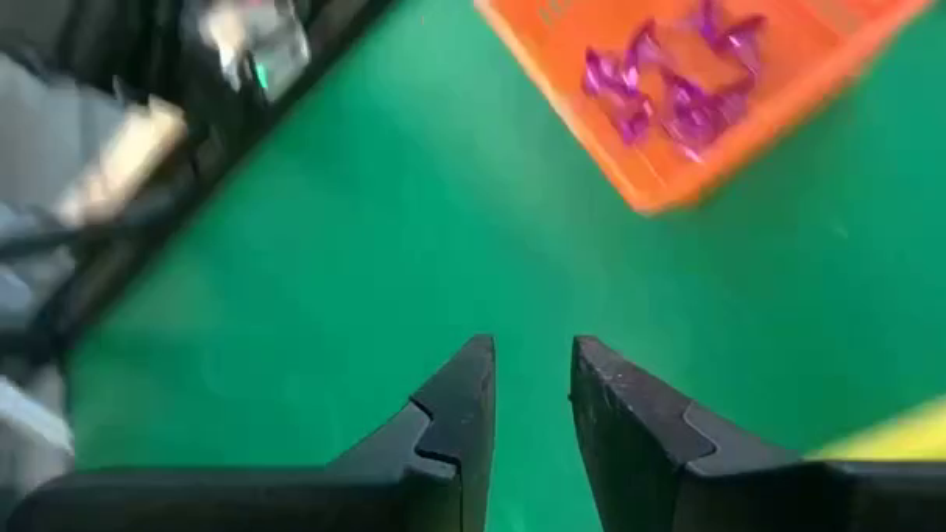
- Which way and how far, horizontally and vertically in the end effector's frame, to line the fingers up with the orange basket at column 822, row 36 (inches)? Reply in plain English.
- To center the orange basket at column 822, row 36 on the tool axis, the gripper moves 4.8 inches to the right and 3.0 inches up.
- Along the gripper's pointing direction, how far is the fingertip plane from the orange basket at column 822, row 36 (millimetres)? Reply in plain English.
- Ignoring sideways offset, the orange basket at column 822, row 36 is ahead of the fingertips along the gripper's axis by 132 millimetres.
